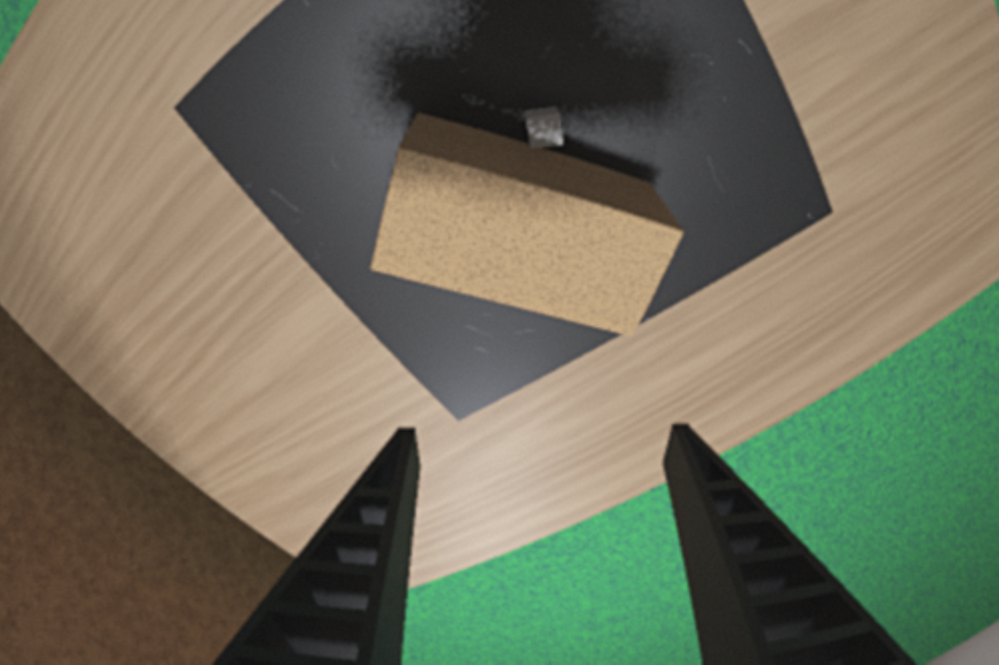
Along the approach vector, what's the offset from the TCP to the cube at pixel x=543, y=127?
203 millimetres

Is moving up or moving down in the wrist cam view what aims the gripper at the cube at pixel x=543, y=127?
up

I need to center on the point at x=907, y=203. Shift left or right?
right

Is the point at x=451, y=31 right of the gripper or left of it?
left

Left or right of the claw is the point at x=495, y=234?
left

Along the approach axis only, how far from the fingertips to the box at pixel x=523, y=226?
149 millimetres

